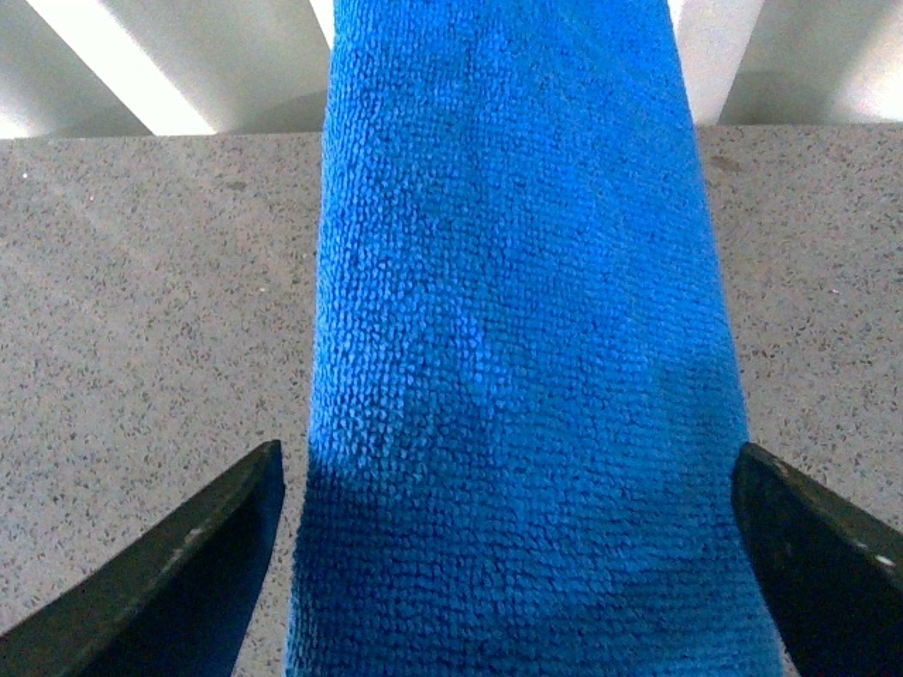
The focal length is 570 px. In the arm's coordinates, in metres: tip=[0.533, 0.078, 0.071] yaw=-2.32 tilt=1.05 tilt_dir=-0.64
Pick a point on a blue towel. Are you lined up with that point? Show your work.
Blue towel: pixel (528, 419)
Going straight down, the gripper lands at: (500, 465)
Gap right in the image ~ 0.006 m
Gap up in the image ~ 0.005 m
Image right, in the arm's axes = (cos(yaw), sin(yaw)) = (cos(-2.32), sin(-2.32)) = (-0.681, -0.732)
Image up, in the arm's axes = (-sin(yaw), cos(yaw)) = (0.732, -0.681)
Move = gap right * image right + gap up * image up = 0.006 * (-0.681, -0.732) + 0.005 * (0.732, -0.681) = (0.000, -0.008) m
New position = tip + move = (0.533, 0.078) + (0.000, -0.008) = (0.533, 0.070) m
Length of the move = sqrt(0.000**2 + (-0.008)**2) = 0.008 m
Lined up (within 0.02 m)? 0.008 < 0.02, so yes
